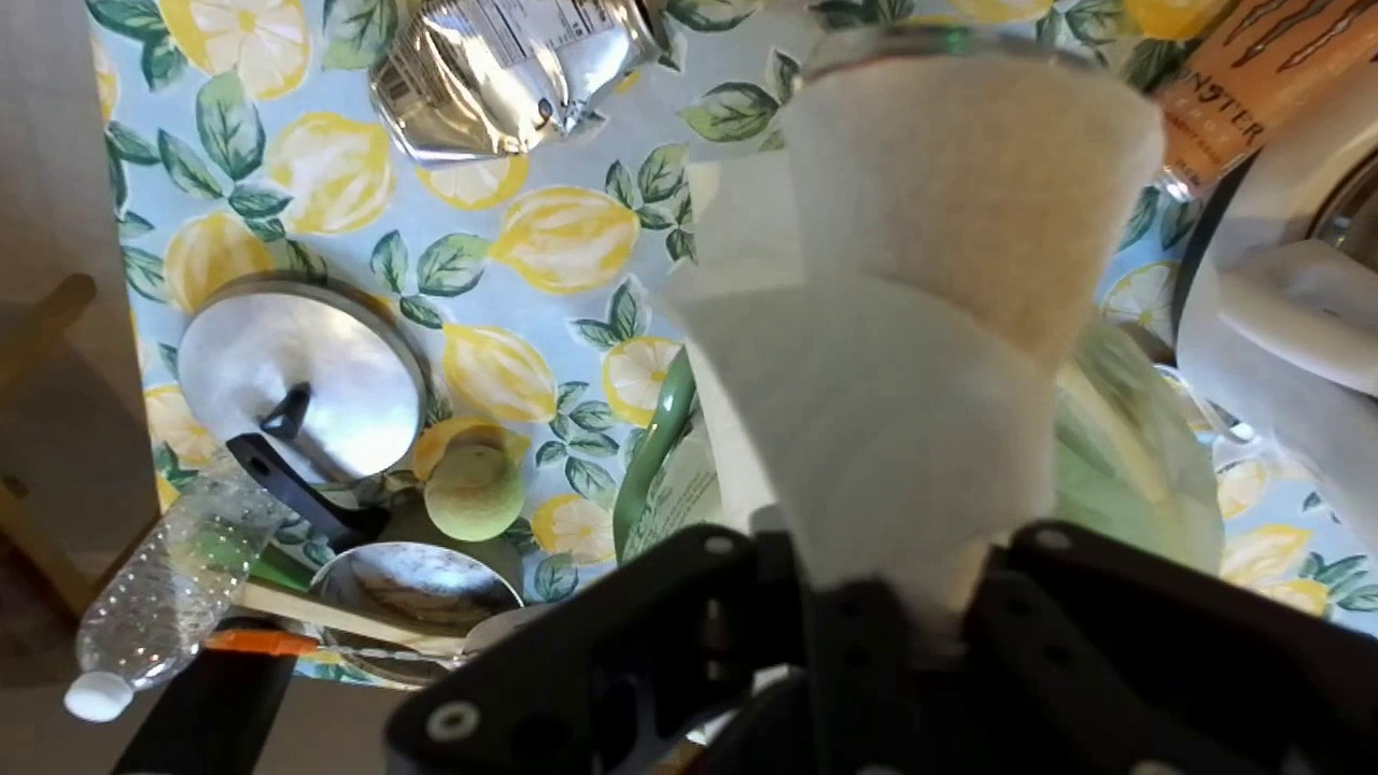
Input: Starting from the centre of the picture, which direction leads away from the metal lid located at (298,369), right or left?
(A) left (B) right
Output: (B)
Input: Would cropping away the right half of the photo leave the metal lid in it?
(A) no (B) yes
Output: (B)
